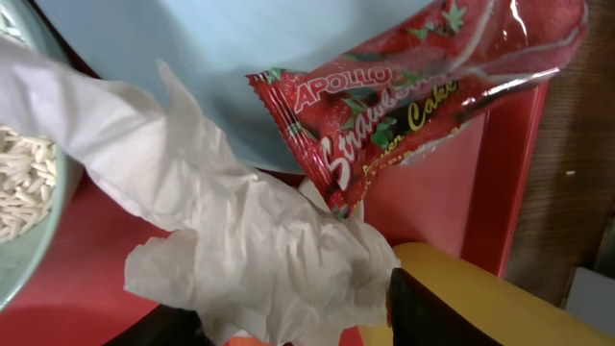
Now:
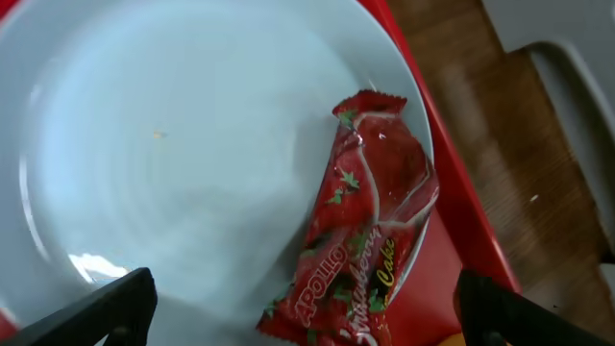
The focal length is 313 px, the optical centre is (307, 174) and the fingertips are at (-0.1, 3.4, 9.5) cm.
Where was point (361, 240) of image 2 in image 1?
[416, 77]
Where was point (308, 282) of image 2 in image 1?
[330, 75]
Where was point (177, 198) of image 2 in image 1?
out of view
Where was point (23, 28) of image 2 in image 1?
out of view
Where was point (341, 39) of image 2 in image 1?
out of view
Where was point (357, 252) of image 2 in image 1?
[402, 84]
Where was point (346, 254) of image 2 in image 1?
[389, 79]
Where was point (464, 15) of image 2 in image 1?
out of view
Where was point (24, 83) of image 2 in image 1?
out of view
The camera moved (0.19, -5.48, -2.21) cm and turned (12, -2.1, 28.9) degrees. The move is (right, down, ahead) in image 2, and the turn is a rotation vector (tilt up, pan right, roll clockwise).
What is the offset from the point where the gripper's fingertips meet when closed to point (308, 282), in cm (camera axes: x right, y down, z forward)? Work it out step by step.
Match in image 1: (330, 75)
Lens distortion: small
Without the rotation = (330, 75) rotated by (-12, 2.1, -28.9) degrees = (307, 139)
Parallax in y = 139 − 282 = -143 px
Pixels from centre = 139 − 174 = -35 px
Depth = (focal length × move down − pixels from centre × move ahead) ÷ parallax = (313 × (-5.48) − (-35) × (-2.21)) ÷ (-143) = (-1715.24 − 77.35) ÷ (-143) = -1792.59 ÷ (-143) = 12.5 cm
Right of the camera = (x − centre x) × depth ÷ focal length = (308 − 307) × 12.5 ÷ 313 = 0.0 cm
Down from the camera = (y − centre y) × depth ÷ focal length = (282 − 174) × 12.5 ÷ 313 = 4.3 cm
Offset = (right, down, depth) − fingertips = (0.0, 4.3, 12.5) − (-0.1, 3.4, 9.5) = (0.1, 0.9, 3.0) cm
Between the fingers? no
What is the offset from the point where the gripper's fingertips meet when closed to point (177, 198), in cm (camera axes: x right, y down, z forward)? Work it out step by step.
Match in image 1: out of view, so can't triangulate
Depth ≈ 13.6 cm
Right of the camera = (x − centre x) × depth ÷ focal length = (177 − 307) × 13.6 ÷ 313 = -5.6 cm
Down from the camera = (y − centre y) × depth ÷ focal length = (198 − 174) × 13.6 ÷ 313 = 1.0 cm
Offset = (right, down, depth) − fingertips = (-5.6, 1.0, 13.6) − (-0.1, 3.4, 9.5) = (-5.5, -2.4, 4.1) cm
Between the fingers? no
